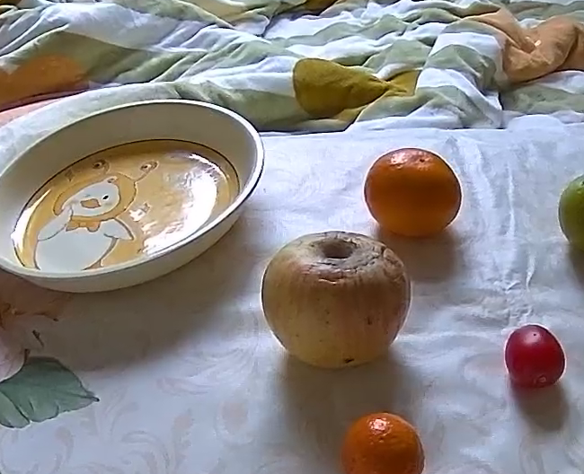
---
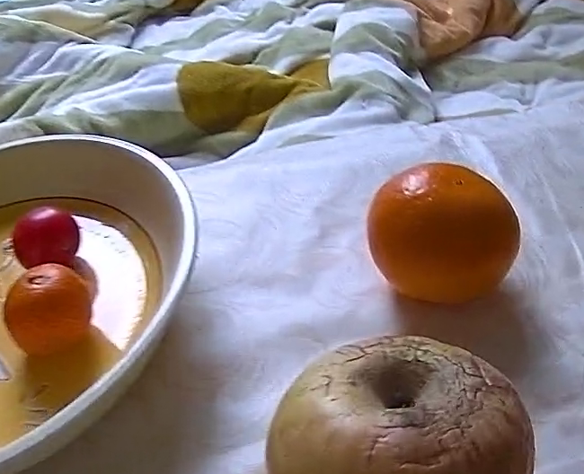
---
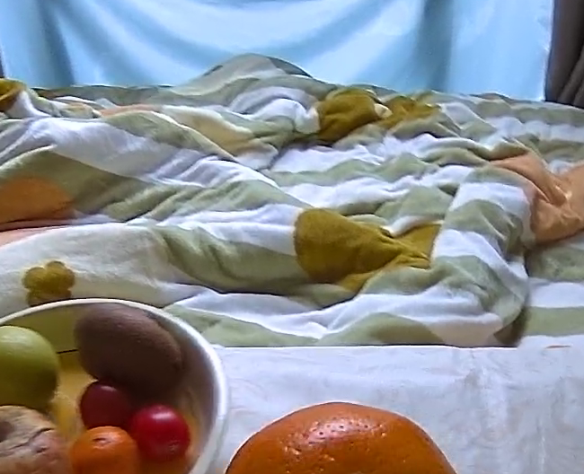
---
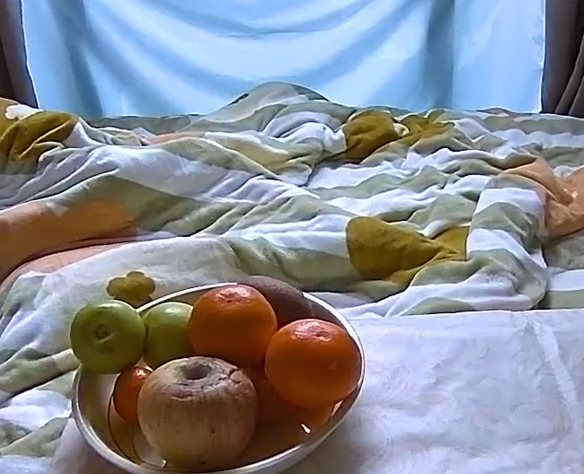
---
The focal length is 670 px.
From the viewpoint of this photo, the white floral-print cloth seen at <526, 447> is 38.6 cm away.
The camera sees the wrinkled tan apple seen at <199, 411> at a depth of 35.6 cm.
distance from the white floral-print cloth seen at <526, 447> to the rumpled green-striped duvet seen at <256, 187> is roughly 73.8 cm
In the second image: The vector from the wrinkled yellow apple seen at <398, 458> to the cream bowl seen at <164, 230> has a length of 16.2 cm.
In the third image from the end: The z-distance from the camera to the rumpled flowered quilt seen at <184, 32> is 95.5 cm.
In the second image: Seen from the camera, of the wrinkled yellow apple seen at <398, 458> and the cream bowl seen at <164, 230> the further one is the cream bowl.
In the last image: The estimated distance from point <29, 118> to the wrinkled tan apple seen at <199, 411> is 92.5 cm.
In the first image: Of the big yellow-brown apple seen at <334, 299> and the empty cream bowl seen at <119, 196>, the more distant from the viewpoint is the empty cream bowl.
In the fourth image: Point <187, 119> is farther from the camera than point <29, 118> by 36.3 cm.
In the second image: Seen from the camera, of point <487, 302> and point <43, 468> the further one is point <487, 302>.
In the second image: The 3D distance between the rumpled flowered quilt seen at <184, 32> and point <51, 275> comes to 78.6 cm.
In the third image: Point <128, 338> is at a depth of 34.6 cm.
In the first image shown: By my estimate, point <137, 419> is 31.9 cm from the camera.
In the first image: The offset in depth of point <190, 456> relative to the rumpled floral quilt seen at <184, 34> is -73.0 cm.
